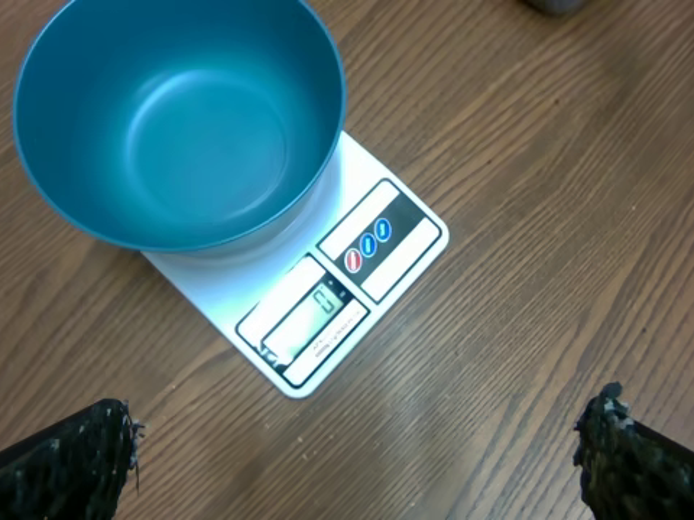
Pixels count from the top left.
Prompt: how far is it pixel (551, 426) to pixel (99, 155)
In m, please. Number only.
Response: 0.332

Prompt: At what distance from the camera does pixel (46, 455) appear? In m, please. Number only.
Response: 0.072

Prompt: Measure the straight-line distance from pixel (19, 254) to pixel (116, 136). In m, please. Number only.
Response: 0.113

